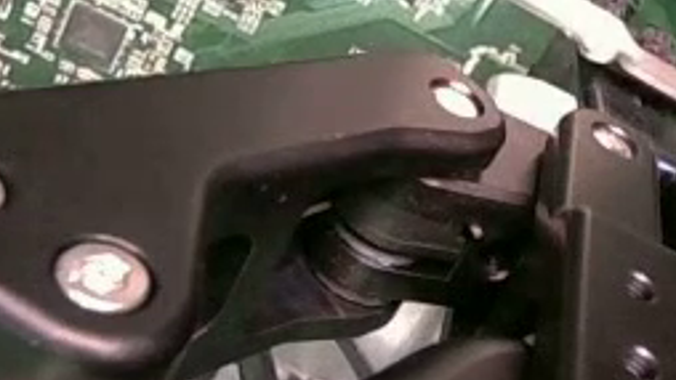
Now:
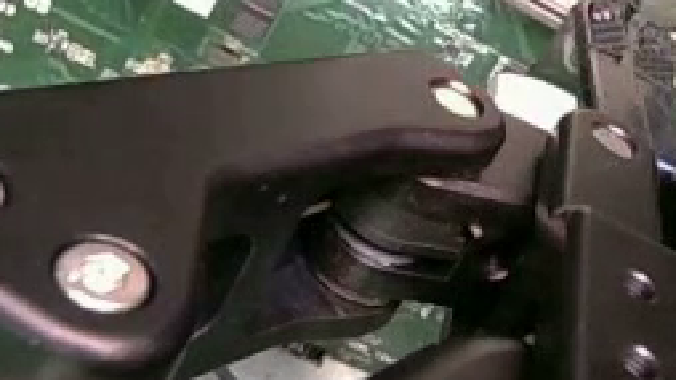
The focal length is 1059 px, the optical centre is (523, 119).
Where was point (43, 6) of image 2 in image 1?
out of view
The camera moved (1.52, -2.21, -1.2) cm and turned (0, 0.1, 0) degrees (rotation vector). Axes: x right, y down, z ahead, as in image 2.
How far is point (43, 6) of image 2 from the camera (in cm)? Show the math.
In image 1: out of view, so can't triangulate
Depth by eye ≈ 19.9 cm
